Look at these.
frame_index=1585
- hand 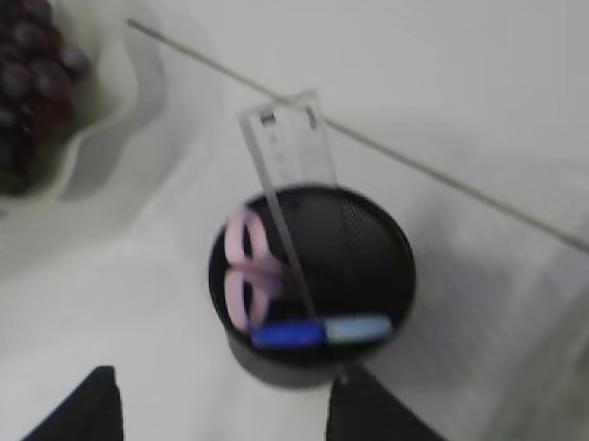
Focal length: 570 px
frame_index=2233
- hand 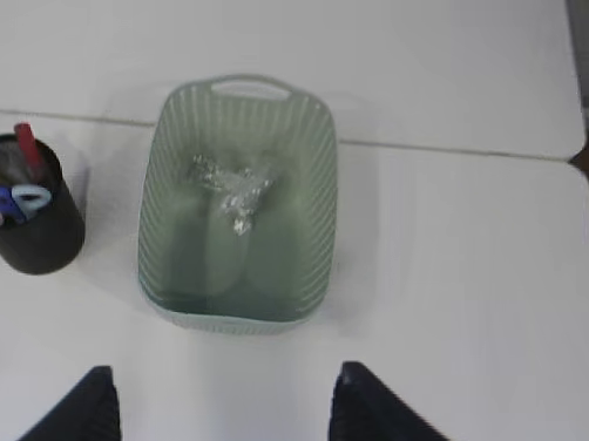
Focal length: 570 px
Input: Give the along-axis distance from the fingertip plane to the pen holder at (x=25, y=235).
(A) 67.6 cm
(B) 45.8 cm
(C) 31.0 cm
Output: C
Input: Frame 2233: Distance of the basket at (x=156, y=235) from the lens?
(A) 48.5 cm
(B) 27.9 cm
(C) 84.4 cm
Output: A
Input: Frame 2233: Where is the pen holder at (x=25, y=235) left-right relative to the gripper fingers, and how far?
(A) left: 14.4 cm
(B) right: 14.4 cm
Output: A
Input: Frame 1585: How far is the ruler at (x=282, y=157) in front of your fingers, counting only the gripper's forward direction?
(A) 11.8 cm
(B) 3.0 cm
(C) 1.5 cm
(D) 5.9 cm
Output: A
